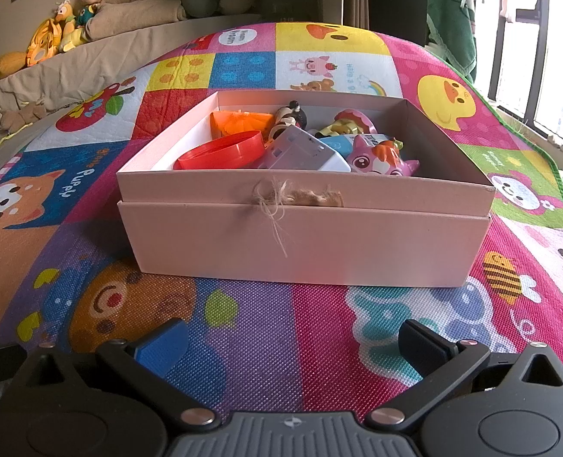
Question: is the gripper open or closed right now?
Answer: it's open, with a wide gap between the two fingers.

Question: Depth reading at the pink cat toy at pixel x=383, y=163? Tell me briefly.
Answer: Depth: 18.3 centimeters.

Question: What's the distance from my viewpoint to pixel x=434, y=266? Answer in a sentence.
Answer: I'd say 16.2 centimeters.

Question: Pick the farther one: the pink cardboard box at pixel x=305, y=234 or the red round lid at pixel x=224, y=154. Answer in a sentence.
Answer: The farther one is the red round lid.

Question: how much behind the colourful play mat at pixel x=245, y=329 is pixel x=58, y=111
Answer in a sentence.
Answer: That's about 94.9 centimeters.

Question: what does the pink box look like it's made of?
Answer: cardboard, by the look of it

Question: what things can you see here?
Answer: a pink box filled with small toys and other bits, a colourful cartoon mat, a sofa with toys on it, and the black gripper fingers.

